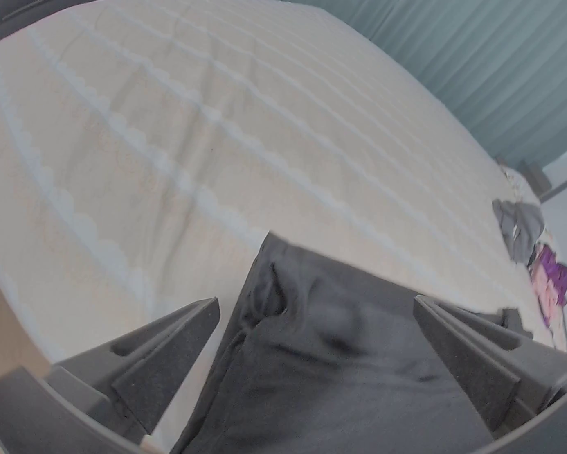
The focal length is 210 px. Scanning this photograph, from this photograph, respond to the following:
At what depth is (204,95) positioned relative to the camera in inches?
7.98

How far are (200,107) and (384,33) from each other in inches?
58.60

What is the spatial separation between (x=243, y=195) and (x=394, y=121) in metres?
0.378

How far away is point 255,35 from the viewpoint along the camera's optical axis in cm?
31.4

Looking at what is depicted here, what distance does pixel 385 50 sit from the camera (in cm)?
99.1

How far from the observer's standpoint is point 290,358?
134 millimetres

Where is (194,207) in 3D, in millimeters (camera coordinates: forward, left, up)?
(157, 67, 14)

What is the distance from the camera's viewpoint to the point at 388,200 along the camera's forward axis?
0.249 m

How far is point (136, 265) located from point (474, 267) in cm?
44.6

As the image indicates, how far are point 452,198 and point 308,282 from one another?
1.227ft

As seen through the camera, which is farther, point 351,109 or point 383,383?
point 351,109

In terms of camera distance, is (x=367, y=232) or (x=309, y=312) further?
(x=367, y=232)

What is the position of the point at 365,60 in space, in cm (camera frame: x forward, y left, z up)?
(51.5, -24.5, 52.4)

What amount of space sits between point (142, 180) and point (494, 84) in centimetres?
179.6

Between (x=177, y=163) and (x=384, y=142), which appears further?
(x=384, y=142)

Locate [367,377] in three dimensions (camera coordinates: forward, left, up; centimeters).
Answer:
(14.3, -6.2, -12.1)

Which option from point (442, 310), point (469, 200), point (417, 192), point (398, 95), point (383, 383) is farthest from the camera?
point (398, 95)

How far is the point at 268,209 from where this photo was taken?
7.11 inches

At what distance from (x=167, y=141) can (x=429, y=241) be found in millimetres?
327

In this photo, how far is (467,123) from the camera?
104.3 centimetres

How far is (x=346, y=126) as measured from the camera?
28.3cm

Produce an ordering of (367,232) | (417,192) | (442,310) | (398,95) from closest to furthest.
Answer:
(442,310) < (367,232) < (417,192) < (398,95)

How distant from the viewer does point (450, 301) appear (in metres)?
0.219
